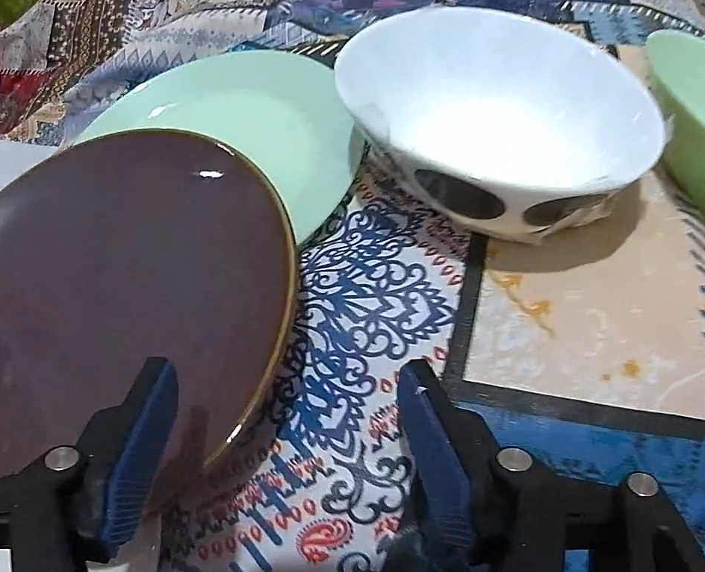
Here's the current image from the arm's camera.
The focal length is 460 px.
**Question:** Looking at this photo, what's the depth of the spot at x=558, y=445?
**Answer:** around 13.0 centimeters

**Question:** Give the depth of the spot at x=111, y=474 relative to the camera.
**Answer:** around 6.9 centimeters

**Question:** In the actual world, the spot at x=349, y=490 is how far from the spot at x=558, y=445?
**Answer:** around 6.7 centimeters

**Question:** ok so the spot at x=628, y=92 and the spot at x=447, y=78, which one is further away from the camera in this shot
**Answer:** the spot at x=447, y=78

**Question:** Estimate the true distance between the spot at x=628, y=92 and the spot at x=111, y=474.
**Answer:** around 23.3 centimeters

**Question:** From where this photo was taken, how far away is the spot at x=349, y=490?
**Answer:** around 13.5 centimeters

